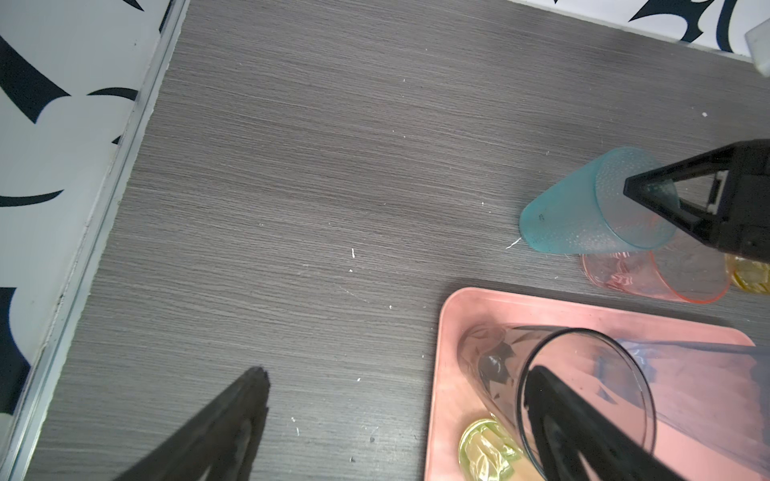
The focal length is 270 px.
How far laterally do the gripper fingers have to travel to be aligned with the salmon-pink tray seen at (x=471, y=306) (centimetres)?
right: 8.7

How far ahead of the fingertips is the salmon-pink tray, measured along the gripper's pointing direction (centimetres)?
16.5

